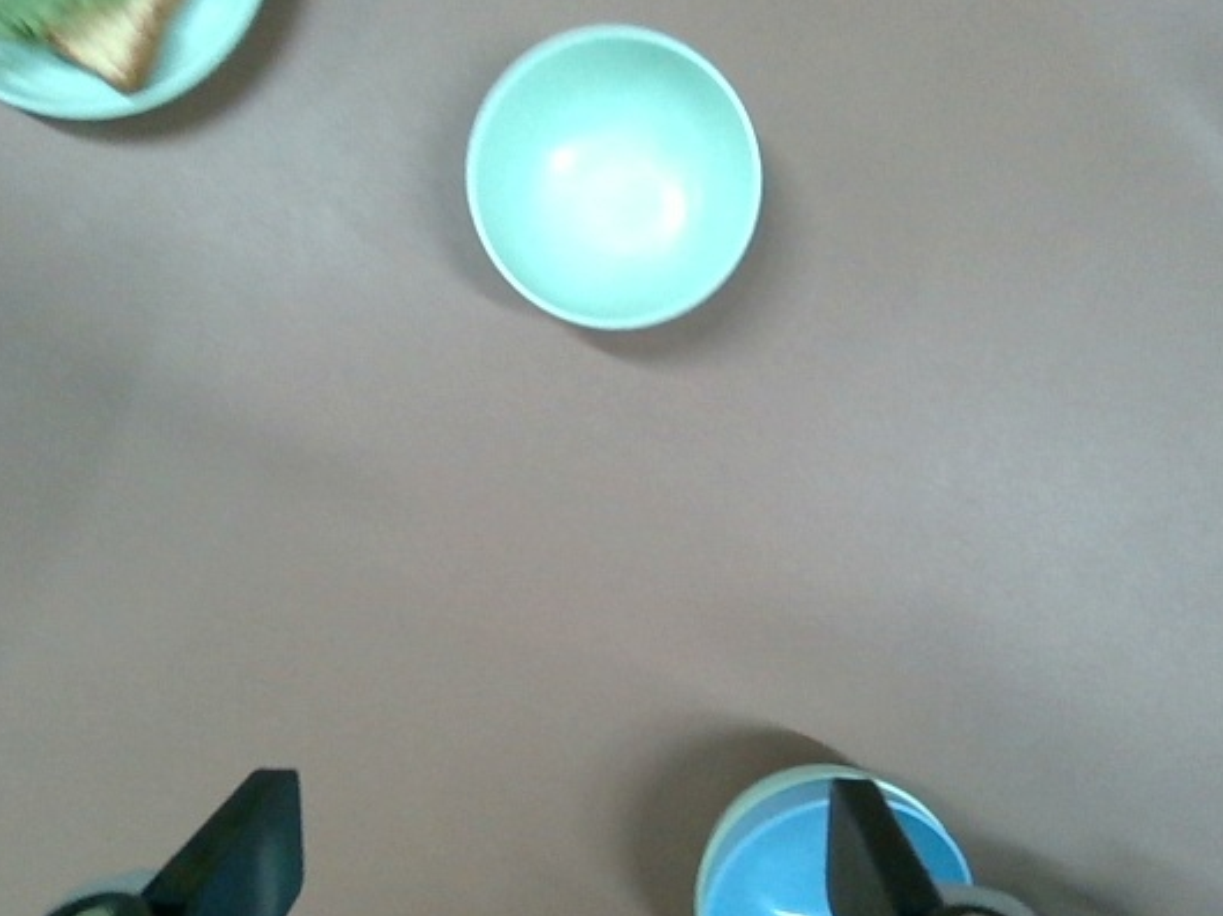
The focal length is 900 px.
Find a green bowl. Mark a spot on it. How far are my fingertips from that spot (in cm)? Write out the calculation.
Where the fingertips would meet: at (566, 825), depth ≈ 16.4 cm
Green bowl: at (611, 158), depth ≈ 45.2 cm
Ahead = object depth − fingertip depth = 45.2 − 16.4 = 28.8 cm
Right of the fingertips ≈ 0.5 cm
Down from the fingertips ≈ -22.8 cm
Total distance = √(ahead² + right² + down²) = √(28.8² + 0.5² + (-22.8)²) = 36.7 cm
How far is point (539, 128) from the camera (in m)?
0.436
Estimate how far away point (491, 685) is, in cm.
49.0
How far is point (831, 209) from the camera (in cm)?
46.5
